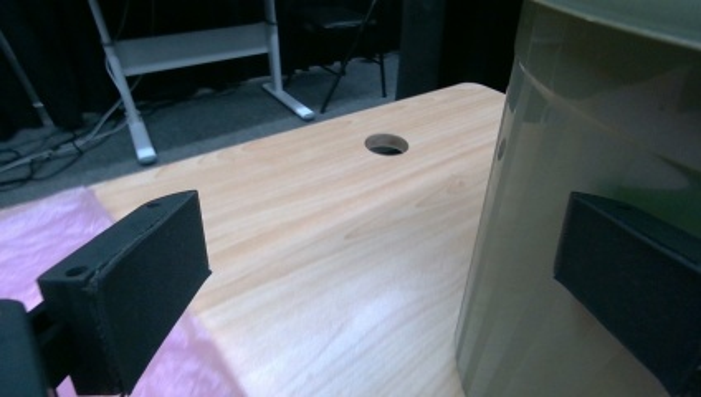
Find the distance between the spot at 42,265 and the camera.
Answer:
From where the picture was taken, the spot at 42,265 is about 23 cm away.
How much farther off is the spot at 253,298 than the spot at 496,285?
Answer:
The camera's distance to the spot at 253,298 is greater than its distance to the spot at 496,285 by 10 cm.
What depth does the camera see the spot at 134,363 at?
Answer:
Along the camera's viewing axis, the spot at 134,363 is 6 cm out.
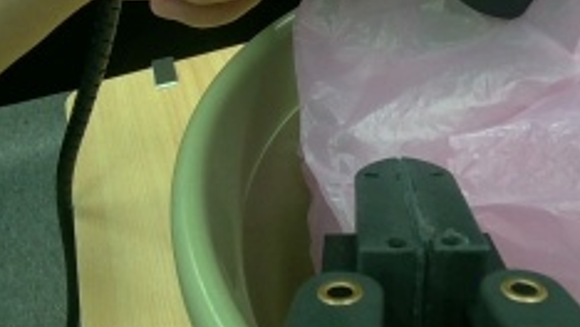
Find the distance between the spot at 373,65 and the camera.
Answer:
From where the picture was taken, the spot at 373,65 is about 16 cm away.
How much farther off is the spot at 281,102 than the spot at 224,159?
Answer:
The camera's distance to the spot at 281,102 is greater than its distance to the spot at 224,159 by 3 cm.
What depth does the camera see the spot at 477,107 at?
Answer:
Along the camera's viewing axis, the spot at 477,107 is 14 cm out.
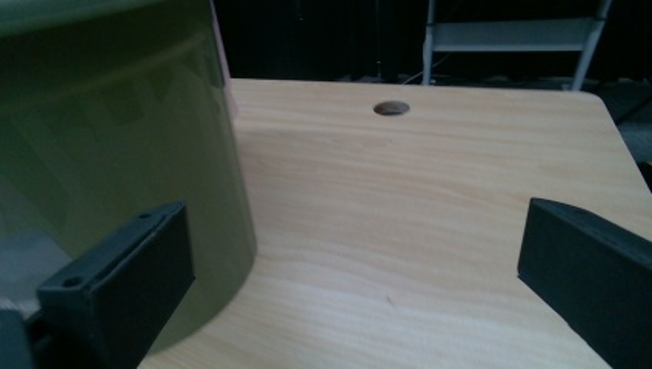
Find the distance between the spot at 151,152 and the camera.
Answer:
From where the picture was taken, the spot at 151,152 is about 15 cm away.
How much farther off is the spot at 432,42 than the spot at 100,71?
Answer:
The camera's distance to the spot at 432,42 is greater than its distance to the spot at 100,71 by 172 cm.
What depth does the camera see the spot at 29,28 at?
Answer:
Along the camera's viewing axis, the spot at 29,28 is 10 cm out.
